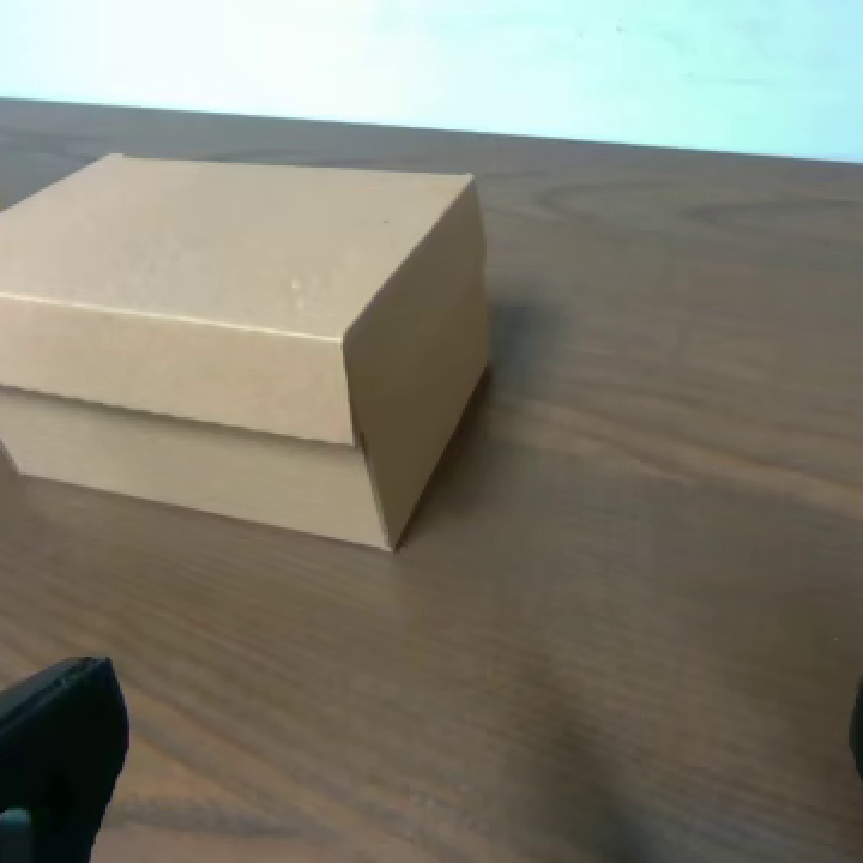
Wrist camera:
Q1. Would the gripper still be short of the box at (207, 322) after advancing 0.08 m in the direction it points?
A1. yes

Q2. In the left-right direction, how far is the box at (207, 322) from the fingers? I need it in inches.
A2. left: 3.5 in

